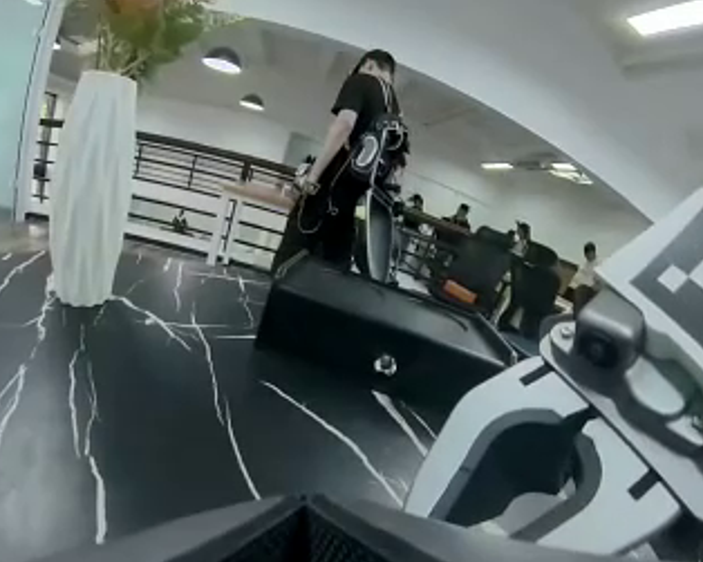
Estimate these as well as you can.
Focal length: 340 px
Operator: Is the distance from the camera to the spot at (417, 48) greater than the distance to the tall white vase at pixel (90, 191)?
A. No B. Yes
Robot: B
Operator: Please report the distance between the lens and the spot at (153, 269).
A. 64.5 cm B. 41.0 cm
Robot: B
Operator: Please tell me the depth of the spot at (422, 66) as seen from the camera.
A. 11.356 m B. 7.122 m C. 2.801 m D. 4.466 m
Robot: C
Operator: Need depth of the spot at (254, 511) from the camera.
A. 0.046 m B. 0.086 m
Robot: B
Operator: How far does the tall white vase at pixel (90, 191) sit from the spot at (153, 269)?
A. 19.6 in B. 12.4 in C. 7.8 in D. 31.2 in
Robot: C
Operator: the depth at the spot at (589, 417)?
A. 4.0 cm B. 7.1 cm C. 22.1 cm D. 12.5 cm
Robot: D
